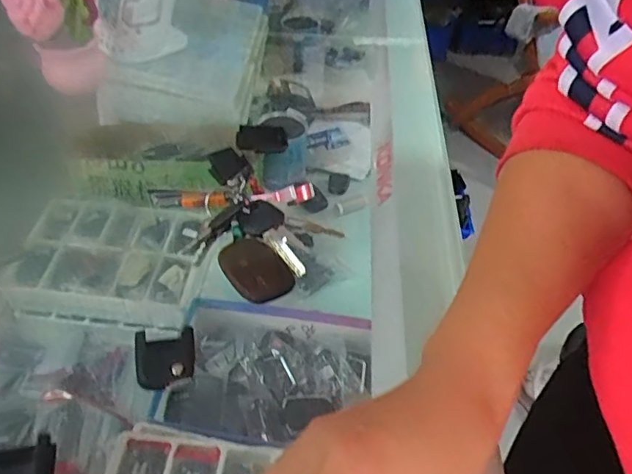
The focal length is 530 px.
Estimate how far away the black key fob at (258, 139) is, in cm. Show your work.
Opposite edges: (235, 138), (288, 140)
Physical span ≈ 4.6 cm
Span in pixels = √((288 − 235)² + (140 − 138)²) = 53 px
Depth = focal length × physical span / span in pixels = 530 × 4.6 / 53 = 46.0 cm
